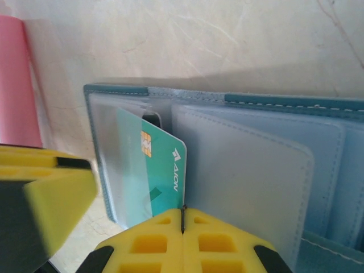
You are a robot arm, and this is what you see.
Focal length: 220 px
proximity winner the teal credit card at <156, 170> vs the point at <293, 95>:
The point at <293, 95>
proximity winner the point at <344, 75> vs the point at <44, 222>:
The point at <344, 75>
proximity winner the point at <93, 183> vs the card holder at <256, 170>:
The card holder at <256, 170>
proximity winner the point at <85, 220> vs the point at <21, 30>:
The point at <21, 30>
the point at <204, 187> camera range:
103 millimeters
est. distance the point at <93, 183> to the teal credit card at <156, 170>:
43 millimeters
